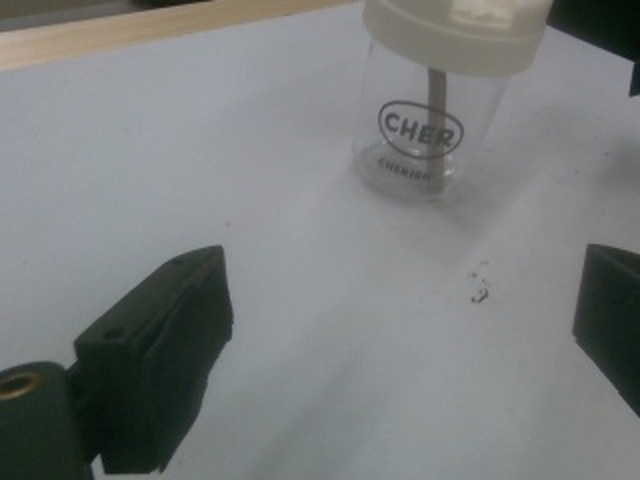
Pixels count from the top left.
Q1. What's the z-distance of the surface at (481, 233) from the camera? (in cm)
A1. Roughly 24 cm.

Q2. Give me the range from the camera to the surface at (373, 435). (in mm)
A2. Roughly 158 mm.

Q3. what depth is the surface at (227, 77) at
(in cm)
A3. Roughly 32 cm.

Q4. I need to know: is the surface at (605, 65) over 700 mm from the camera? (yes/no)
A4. No.

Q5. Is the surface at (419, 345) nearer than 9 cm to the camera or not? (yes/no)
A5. No.

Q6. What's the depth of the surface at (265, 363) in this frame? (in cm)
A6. Roughly 17 cm.

